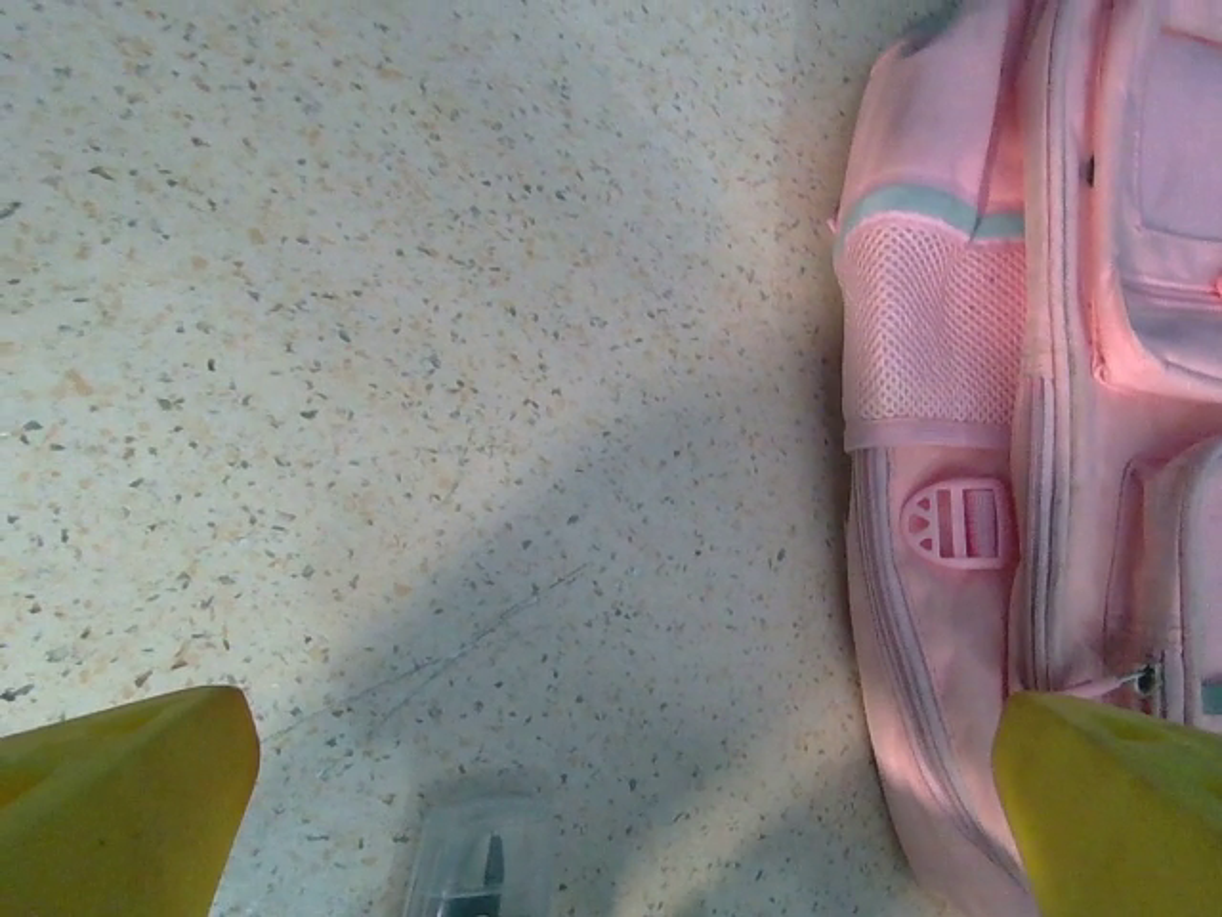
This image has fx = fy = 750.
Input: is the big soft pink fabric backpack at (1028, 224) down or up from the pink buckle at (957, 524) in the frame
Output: Up
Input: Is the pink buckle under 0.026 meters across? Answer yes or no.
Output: No
